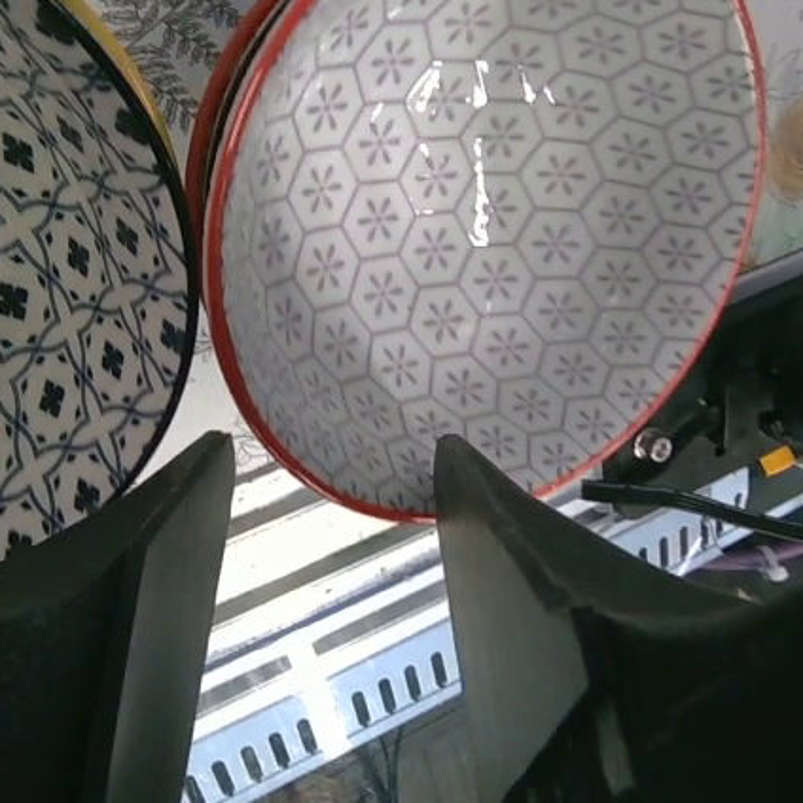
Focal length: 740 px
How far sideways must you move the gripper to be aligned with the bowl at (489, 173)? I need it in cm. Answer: right: 3.8 centimeters
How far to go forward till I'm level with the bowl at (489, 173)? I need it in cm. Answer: 6.5 centimeters
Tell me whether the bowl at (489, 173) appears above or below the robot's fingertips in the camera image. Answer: above
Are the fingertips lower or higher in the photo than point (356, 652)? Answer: higher
